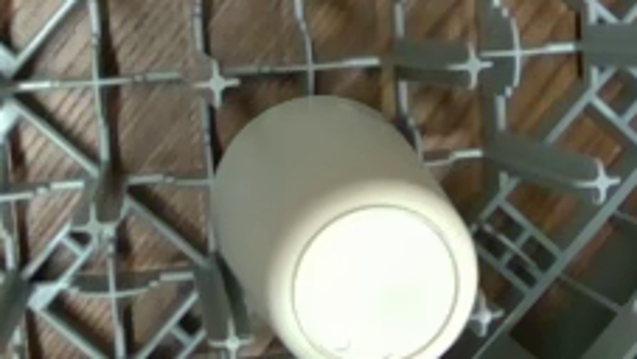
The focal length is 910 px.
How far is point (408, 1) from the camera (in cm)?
34.9
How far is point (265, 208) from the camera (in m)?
0.261
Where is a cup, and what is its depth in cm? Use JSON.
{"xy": [352, 253], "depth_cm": 24.2}
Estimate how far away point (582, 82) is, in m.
0.355
